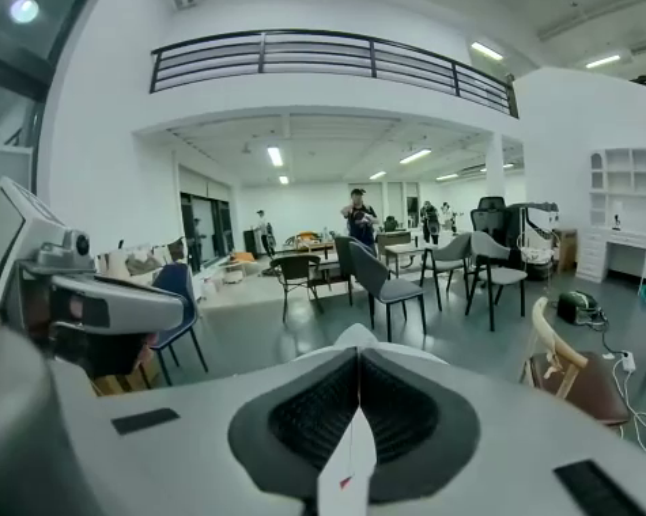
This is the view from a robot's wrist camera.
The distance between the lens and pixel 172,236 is 319 cm.
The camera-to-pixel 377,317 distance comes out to 206 cm.
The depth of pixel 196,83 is 197 cm.
